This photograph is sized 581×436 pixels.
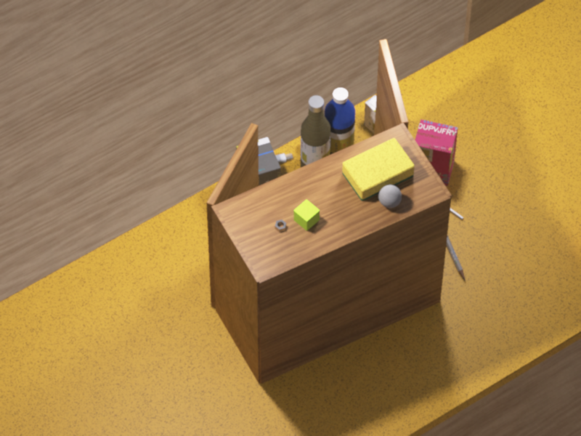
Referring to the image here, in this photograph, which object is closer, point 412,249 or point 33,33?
point 412,249

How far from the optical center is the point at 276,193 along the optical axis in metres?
4.787

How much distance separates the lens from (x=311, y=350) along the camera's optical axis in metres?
4.998

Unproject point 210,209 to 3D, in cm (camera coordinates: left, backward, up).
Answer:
(14.9, -479.0, 1.6)

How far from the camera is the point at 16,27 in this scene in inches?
249.59

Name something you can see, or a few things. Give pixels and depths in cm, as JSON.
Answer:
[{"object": "sponge", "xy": [378, 168], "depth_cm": 477.4}, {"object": "bottle", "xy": [314, 133], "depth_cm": 513.7}]

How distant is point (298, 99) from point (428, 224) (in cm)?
145.4

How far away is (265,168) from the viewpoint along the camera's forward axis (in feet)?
16.848

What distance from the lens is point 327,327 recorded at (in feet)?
16.256

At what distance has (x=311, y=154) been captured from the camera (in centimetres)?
519.1

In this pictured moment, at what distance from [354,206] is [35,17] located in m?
1.816

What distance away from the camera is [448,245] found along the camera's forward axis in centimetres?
516.8

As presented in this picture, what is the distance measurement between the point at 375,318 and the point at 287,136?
4.007ft

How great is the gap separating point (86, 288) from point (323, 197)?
60.5cm

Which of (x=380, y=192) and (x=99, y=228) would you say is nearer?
(x=380, y=192)

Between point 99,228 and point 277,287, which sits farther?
point 99,228

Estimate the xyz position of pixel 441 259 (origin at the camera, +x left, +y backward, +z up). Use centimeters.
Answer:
(-29.3, -496.6, -8.1)

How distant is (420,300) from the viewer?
5058 mm
